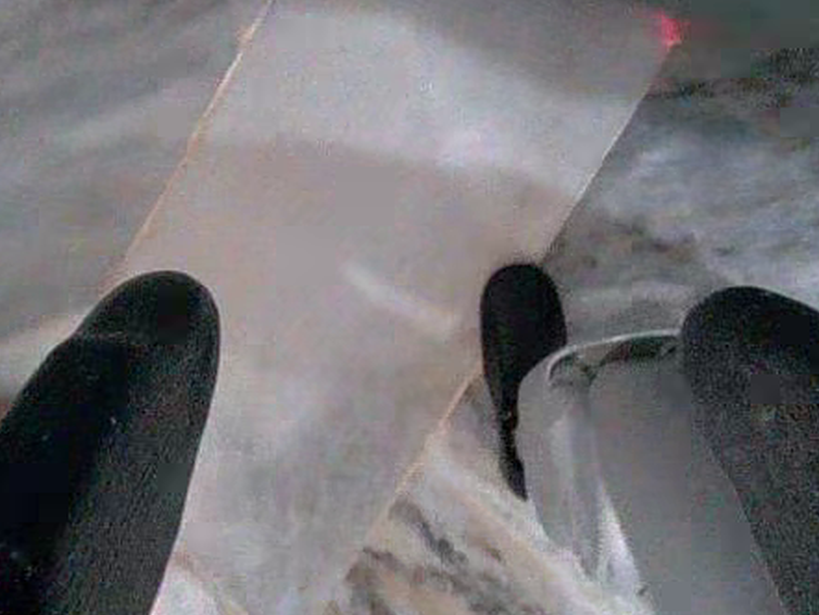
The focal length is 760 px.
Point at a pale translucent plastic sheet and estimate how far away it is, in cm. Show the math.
Location: (421, 106)
Opposite edges: (175, 177), (477, 334)
Size in the image = √((477 − 175)² + (334 − 177)²) = 340 px
Actual size ≈ 29.3 cm
Distance from the camera = focal length × actual size / size in the image = 760 × 29.3 / 340 = 65.5 cm
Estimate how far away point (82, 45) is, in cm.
65.6
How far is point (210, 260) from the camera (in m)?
0.654
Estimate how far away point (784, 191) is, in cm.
59.8
